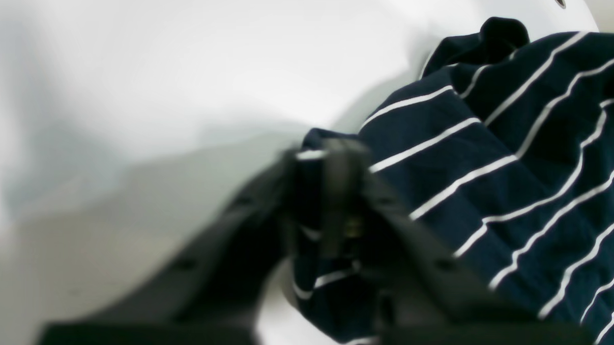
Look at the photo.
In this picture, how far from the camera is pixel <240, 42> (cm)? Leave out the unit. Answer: 14.9
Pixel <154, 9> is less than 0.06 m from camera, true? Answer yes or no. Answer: no
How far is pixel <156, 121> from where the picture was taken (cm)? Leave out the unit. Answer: 12.3
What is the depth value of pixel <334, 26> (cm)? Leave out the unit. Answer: 17.8
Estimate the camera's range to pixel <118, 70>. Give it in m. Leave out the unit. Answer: 0.122
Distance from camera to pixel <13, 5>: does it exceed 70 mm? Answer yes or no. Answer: yes
